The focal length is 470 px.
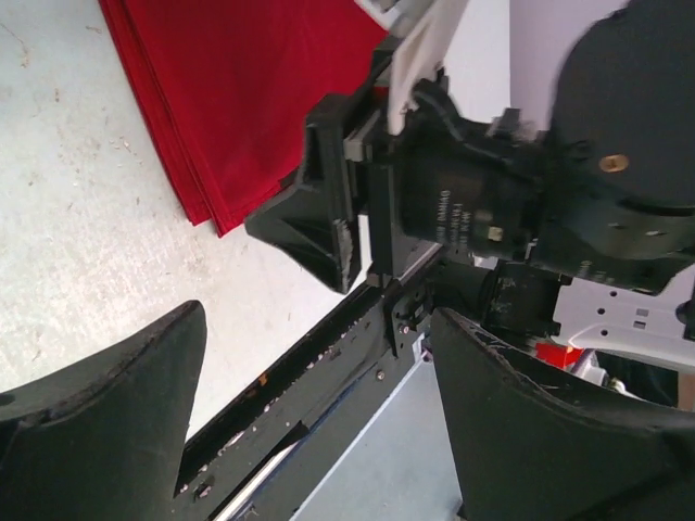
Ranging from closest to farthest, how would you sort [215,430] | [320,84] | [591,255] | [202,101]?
[591,255] → [202,101] → [215,430] → [320,84]

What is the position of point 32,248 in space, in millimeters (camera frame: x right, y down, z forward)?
(-148, -6, 209)

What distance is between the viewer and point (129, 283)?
252mm

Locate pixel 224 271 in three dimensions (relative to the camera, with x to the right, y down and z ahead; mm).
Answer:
(-82, 8, 305)

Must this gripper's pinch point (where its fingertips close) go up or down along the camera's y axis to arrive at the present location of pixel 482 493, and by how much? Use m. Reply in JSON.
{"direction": "down", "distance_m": 0.033}

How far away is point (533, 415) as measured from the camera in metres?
0.08

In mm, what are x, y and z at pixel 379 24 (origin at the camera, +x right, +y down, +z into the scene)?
(26, -194, 385)

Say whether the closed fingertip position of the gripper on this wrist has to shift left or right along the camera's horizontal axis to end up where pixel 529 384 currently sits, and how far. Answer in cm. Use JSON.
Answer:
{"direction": "right", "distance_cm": 4.3}

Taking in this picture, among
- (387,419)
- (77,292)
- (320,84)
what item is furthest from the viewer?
(387,419)

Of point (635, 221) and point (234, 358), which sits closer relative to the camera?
point (635, 221)

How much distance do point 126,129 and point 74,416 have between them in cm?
20.4

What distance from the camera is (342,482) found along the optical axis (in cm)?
46.5

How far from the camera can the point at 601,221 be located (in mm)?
133

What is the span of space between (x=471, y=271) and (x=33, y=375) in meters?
0.42

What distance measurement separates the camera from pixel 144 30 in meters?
0.23

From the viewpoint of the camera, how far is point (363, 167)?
19.3 centimetres

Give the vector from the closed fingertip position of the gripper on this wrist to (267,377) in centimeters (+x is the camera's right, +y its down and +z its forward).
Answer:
(-5.2, 7.2, 20.9)

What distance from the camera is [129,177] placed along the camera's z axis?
24.2cm

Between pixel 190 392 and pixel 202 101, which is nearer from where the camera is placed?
pixel 190 392

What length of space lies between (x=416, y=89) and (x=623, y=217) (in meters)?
0.10

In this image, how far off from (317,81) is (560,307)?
292 millimetres

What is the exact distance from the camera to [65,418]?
67 mm

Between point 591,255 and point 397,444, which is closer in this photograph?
point 591,255

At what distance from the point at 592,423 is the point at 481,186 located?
0.14 metres

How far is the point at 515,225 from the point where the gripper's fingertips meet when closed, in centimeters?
9.2

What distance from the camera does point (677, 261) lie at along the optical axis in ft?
0.55

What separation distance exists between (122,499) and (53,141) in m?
0.18
